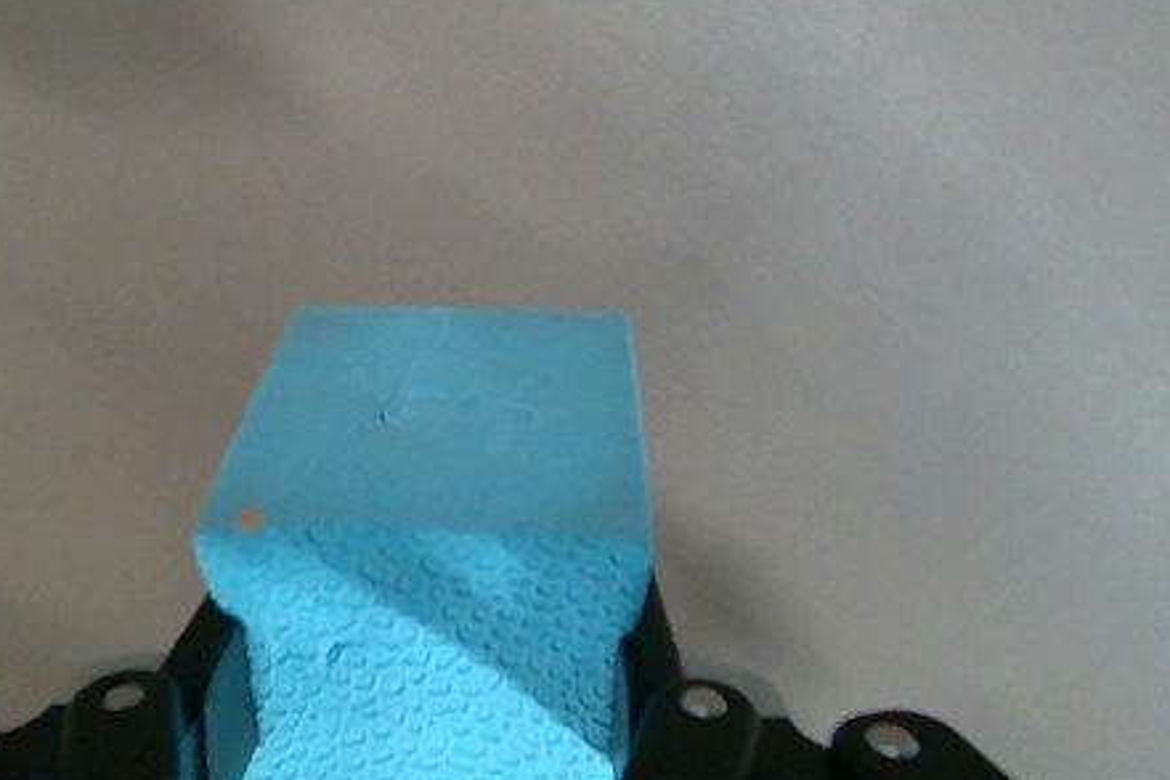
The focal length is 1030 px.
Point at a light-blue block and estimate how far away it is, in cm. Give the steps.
Pixel: (423, 534)
Edge pixels: (208, 582), (646, 582)
Size in the image = 646 - 208 = 438 px
Physical size ~ 5.5 cm
Depth = focal length * physical size / size in the image = 1030 * 5.5 / 438 = 12.9 cm
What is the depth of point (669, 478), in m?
0.429
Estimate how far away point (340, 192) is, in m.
0.345
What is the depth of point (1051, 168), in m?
0.380
